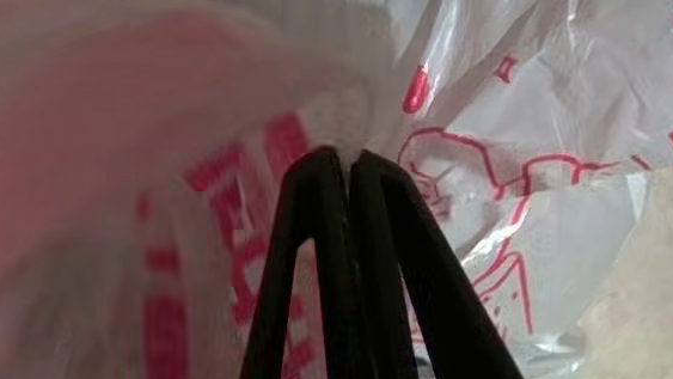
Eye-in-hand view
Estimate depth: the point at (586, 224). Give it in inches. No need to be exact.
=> 14 in
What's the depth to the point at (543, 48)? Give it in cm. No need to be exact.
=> 22 cm
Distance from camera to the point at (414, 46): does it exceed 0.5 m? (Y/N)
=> N
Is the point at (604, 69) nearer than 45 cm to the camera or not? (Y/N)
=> Y
